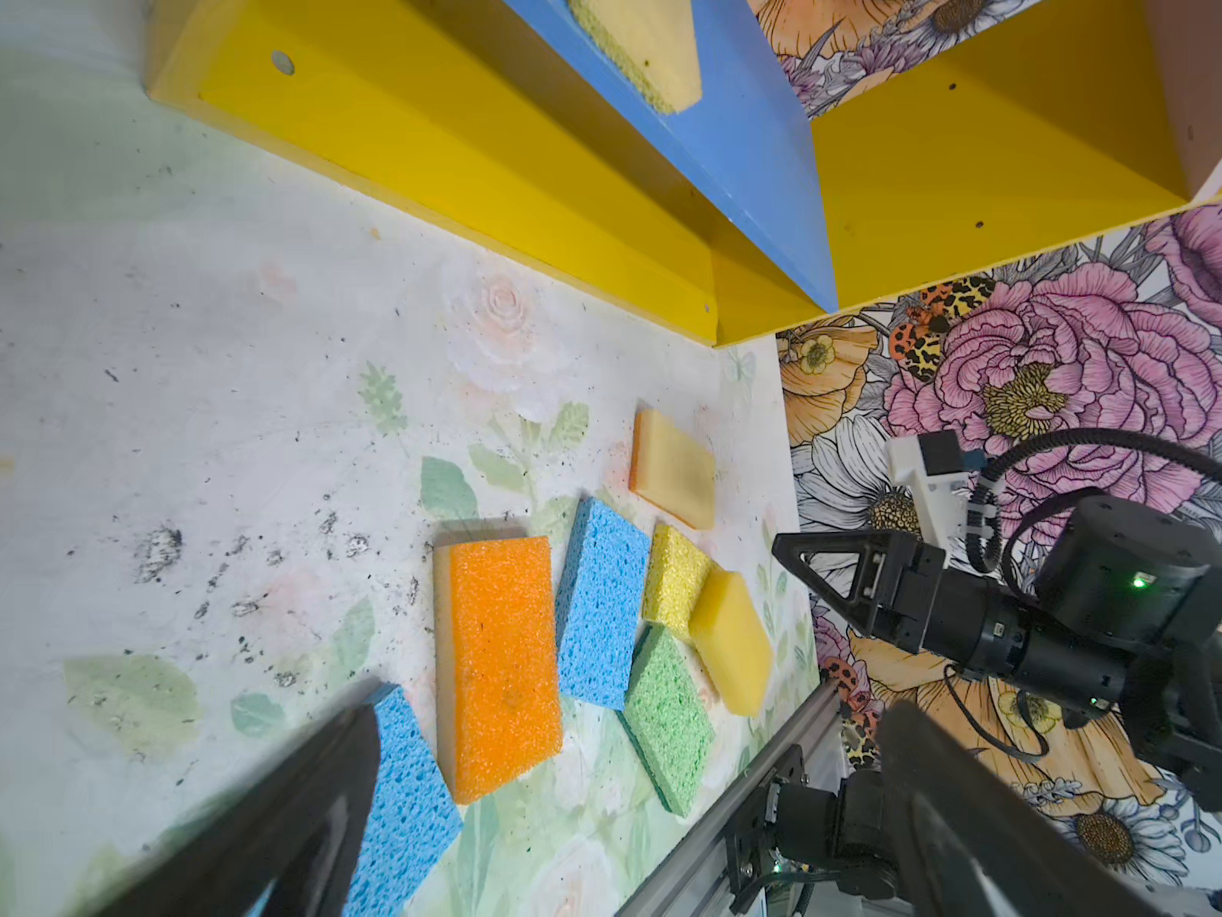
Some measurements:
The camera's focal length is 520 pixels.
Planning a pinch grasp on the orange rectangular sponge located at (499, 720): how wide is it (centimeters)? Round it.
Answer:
~7cm
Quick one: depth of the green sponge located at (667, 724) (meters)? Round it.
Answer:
~0.39m
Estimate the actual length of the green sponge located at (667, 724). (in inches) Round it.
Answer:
~5in
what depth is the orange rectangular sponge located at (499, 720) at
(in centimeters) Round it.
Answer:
~27cm
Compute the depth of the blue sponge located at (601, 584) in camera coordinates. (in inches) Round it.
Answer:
~14in
